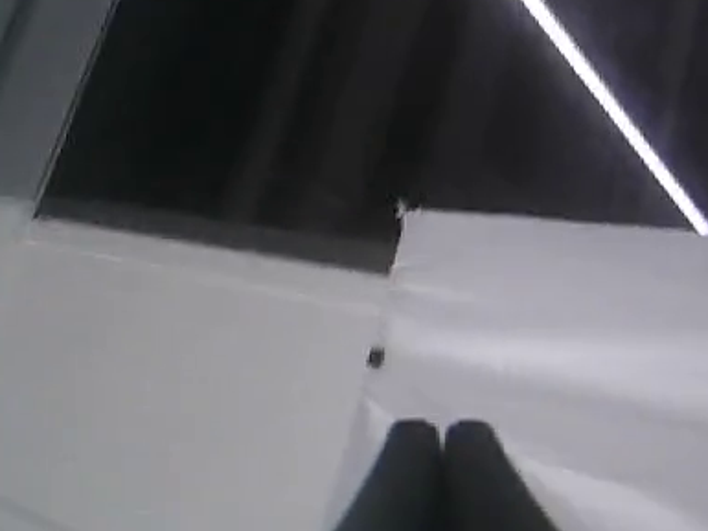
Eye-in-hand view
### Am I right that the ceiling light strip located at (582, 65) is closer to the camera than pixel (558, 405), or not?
no

